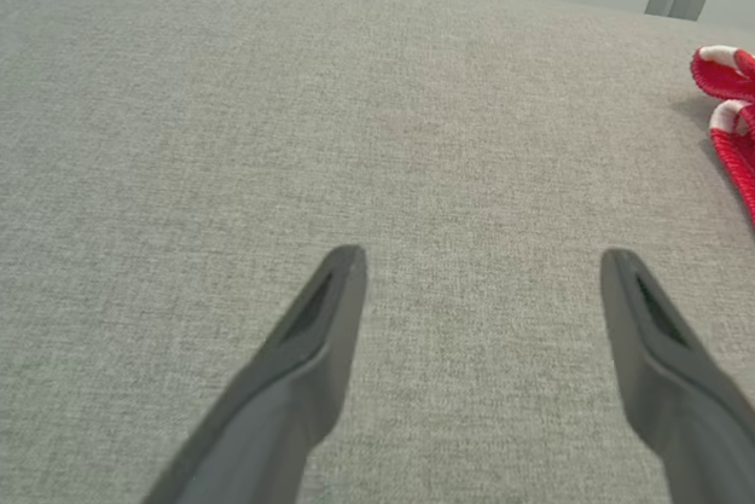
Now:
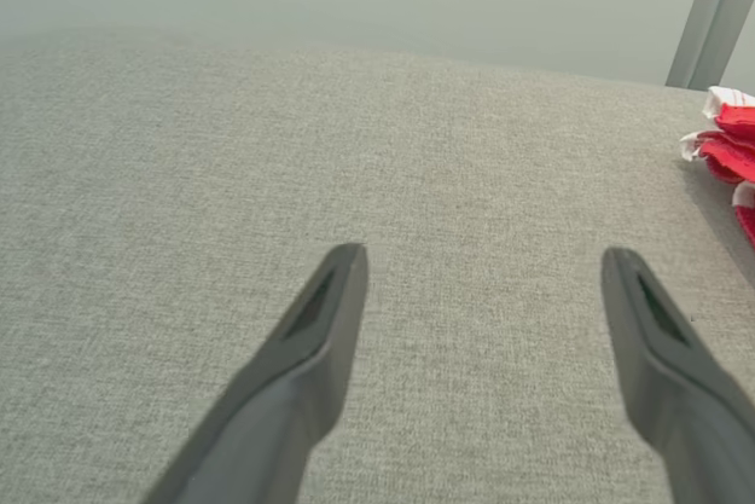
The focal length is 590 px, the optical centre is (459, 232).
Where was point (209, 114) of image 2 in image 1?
[132, 31]
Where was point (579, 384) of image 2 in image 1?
[531, 321]
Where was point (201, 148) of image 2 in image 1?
[119, 67]
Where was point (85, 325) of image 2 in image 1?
out of view
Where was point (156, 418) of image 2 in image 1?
[48, 364]
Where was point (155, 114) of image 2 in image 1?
[70, 31]
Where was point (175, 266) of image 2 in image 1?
[81, 195]
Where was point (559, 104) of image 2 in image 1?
[525, 25]
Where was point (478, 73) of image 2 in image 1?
out of view
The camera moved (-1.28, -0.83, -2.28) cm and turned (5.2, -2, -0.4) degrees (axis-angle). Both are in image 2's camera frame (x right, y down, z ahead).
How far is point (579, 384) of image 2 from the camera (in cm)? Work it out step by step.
Match in image 1: (531, 321)
Lens distortion: small
Corrected for the turn = (531, 321) rotated by (-5.2, 2, 0.4) degrees = (553, 378)
Parallax in x = 553 - 579 = -26 px
Pixels from centre = 553 - 459 = 94 px
Depth = (focal length * move right - pixels from centre * move ahead) / parallax = (590 * (-1.28) - 94 * (-2.28)) / (-26) = (-755.2 - (-214.32)) / (-26) = -540.88 / (-26) = 20.8 cm
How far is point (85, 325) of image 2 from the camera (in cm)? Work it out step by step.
Match in image 1: out of view, so can't triangulate
Estimated depth ≈ 20.2 cm
